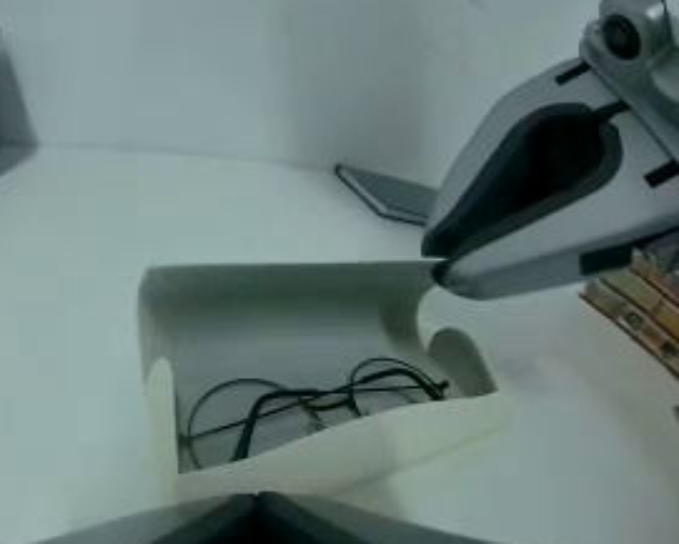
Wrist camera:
Guess how far pixel column 121, row 194 is from the lens. 28.1cm.
Compute the depth of pixel column 514, row 487 in camera coordinates. 16.5cm.
What depth would a depth sensor at the camera report for pixel column 504, row 211? 18.1cm.
Between pixel column 537, row 38 and pixel column 231, row 73, which is nearer the lens? Pixel column 231, row 73.
What depth would a depth sensor at the camera report for pixel column 306, row 63? 44.7cm.
Give me the range from the camera to pixel column 567, row 211. 13.9cm.
Pixel column 231, row 73 to pixel column 567, row 211, how far? 39.3cm.
